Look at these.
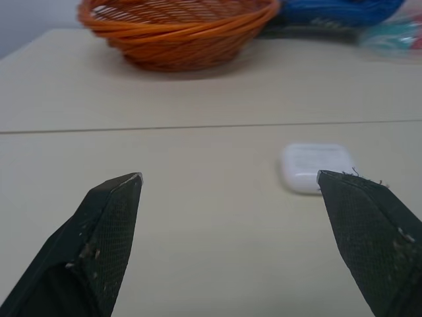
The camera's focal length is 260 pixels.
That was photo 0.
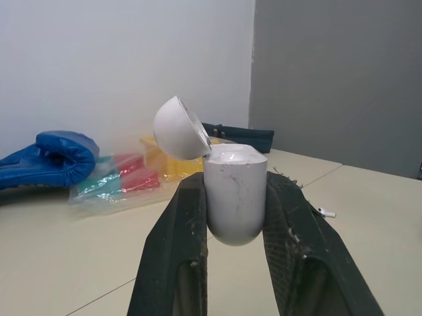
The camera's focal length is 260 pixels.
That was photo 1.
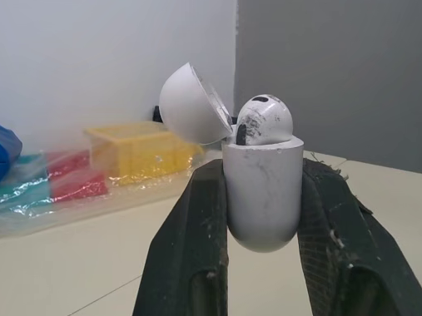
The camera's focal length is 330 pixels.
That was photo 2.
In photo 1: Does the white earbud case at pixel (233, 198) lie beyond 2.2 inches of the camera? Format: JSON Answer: {"value": true}
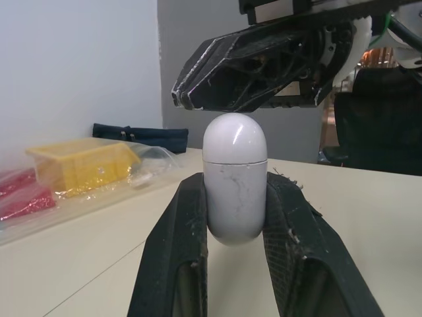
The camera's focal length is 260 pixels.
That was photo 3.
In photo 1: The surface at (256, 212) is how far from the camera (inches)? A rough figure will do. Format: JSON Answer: {"value_in": 3}
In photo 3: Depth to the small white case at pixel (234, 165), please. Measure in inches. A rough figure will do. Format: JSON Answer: {"value_in": 3}
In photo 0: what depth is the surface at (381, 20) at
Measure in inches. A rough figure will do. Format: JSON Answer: {"value_in": 17}
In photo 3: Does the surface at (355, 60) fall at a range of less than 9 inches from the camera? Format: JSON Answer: {"value": true}
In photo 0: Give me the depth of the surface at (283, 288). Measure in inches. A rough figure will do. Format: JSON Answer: {"value_in": 3}
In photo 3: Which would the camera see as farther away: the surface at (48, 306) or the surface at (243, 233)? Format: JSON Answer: {"value": "surface at (48, 306)"}
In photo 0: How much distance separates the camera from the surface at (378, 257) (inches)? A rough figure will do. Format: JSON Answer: {"value_in": 3}
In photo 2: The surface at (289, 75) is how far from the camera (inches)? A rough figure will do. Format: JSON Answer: {"value_in": 33}
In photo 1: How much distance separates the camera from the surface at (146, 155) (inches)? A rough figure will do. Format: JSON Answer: {"value_in": 22}
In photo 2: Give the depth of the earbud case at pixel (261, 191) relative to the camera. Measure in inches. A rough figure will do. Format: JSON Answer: {"value_in": 3}
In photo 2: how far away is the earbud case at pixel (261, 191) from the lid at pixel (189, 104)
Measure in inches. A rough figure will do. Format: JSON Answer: {"value_in": 1}
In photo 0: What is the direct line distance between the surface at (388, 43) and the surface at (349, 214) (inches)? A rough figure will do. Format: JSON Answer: {"value_in": 19}
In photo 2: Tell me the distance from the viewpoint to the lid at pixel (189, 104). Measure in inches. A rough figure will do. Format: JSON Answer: {"value_in": 3}
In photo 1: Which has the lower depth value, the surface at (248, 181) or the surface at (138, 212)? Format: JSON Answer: {"value": "surface at (248, 181)"}
